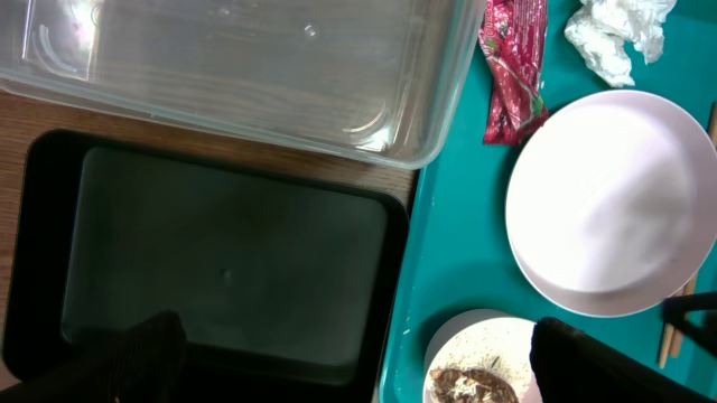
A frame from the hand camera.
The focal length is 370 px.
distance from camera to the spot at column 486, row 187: 0.307m
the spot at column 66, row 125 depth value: 0.285m
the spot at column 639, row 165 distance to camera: 0.308m
